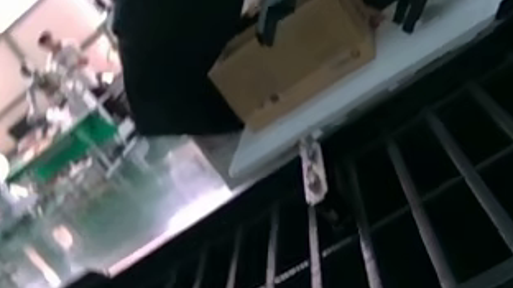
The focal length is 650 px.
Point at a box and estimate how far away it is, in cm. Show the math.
Pixel: (324, 40)
Edge pixels: (227, 100), (366, 6)
Size in pixels = √((366 - 227)² + (100 - 6)²) = 168 px
Actual size ≈ 34.0 cm
Depth = focal length · actual size / size in pixels = 650 · 34.0 / 168 = 131.5 cm
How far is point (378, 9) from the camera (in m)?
1.47
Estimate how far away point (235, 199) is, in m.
0.61
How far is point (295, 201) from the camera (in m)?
0.56
